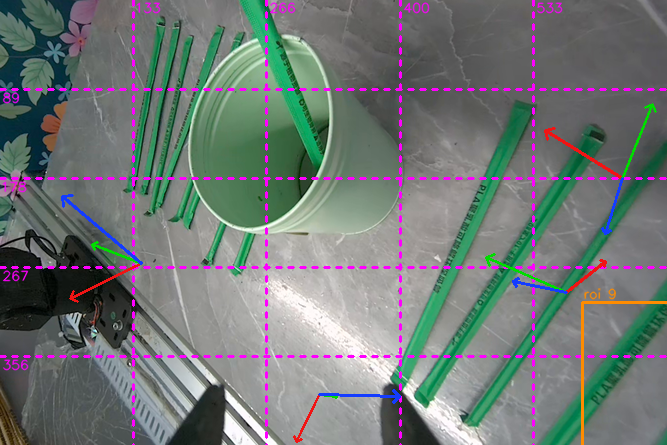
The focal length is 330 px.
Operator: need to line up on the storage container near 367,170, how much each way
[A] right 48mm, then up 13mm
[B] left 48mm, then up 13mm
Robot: [A]
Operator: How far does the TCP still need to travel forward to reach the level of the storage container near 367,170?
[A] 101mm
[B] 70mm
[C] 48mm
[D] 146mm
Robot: [D]
